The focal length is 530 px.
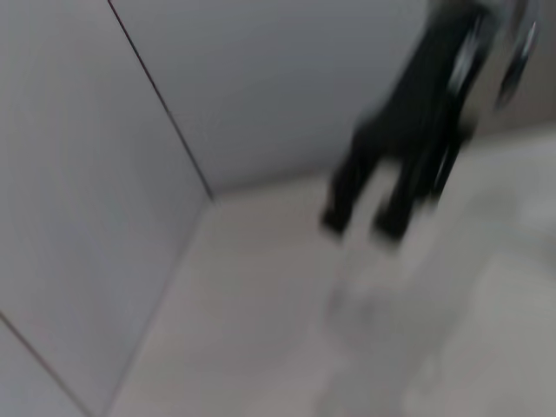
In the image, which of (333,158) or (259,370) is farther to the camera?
(333,158)

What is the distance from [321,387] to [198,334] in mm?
168

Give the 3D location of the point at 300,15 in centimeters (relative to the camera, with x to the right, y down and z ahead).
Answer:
(3.5, -24.9, 67.6)

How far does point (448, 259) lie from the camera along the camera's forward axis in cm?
54.3

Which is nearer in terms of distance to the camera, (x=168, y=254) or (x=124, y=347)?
(x=124, y=347)

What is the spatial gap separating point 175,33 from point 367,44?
25.4 cm

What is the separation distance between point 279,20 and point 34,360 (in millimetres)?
484

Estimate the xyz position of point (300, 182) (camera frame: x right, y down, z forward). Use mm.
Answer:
(39, -41, 744)

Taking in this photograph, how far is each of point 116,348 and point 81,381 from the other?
63mm

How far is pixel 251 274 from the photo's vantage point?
0.636 metres

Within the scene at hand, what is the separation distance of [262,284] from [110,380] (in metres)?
0.195

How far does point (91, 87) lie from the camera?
0.631m

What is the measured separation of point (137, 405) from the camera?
549 millimetres

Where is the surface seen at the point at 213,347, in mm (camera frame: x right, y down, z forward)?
(-64, 147, 572)

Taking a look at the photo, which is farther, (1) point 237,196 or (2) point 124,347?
(1) point 237,196

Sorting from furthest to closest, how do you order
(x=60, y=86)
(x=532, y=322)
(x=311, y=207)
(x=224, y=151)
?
(x=224, y=151), (x=311, y=207), (x=60, y=86), (x=532, y=322)

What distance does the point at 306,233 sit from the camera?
657 mm

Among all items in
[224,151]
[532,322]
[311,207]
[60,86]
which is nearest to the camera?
[532,322]

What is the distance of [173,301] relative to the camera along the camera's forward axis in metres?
0.653

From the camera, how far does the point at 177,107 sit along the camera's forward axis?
77.4cm

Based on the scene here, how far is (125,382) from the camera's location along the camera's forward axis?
1.897 feet

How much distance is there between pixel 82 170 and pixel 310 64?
1.078ft

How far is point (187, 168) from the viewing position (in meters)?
0.806
